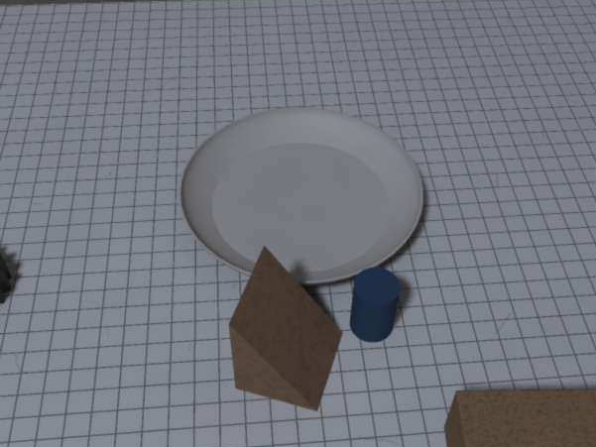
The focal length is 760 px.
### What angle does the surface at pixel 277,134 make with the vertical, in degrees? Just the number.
60

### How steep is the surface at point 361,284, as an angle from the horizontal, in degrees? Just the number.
0

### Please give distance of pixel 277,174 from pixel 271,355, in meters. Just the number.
0.137

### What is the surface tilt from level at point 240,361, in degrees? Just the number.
90

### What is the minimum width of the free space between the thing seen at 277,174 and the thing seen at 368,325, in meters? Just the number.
0.008

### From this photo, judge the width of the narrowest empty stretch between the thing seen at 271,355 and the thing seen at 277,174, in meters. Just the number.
0.007

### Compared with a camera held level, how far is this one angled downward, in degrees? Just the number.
48

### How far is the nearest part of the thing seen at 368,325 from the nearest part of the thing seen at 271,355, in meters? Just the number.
0.004

